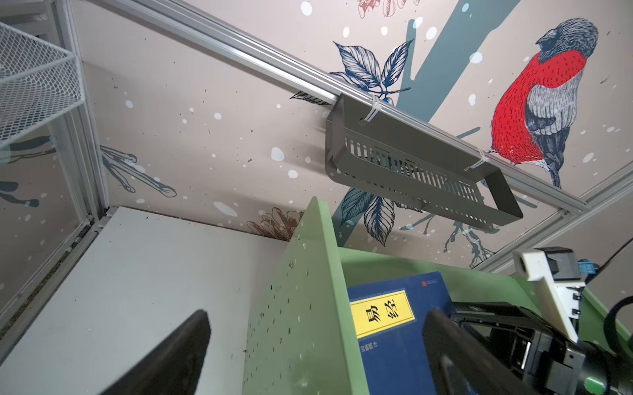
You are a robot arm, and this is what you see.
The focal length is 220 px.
How far does the camera sit from the spot at pixel [119, 14] (centimeters)?
Answer: Its depth is about 31.7 centimeters.
How far into the scene is the spot at pixel [227, 54], counting from the camera (centimeters)?
Answer: About 32.3 centimeters from the camera.
Estimate the camera's range to the spot at pixel [369, 45]. [centimeters]
Answer: Roughly 37.7 centimeters.
Checking: how far is the spot at pixel [142, 203] from my camera right now (centimeters)?
Answer: That's 53.3 centimeters.
Does the spot at pixel [441, 64] appear closer to the camera than the spot at pixel [231, 153] in this picture? Return a boolean.
Answer: true
The spot at pixel [227, 54] to the spot at pixel [142, 203], how far (centimeters)?
Answer: Straight line: 41.3 centimeters.
Please report the distance between the lens and the spot at pixel [140, 251]. [centimeters]
Answer: About 46.7 centimeters.
What's the straight distance from the spot at pixel [119, 14] over to the spot at pixel [231, 153] (centimeters)?
Answer: 24.7 centimeters or so.
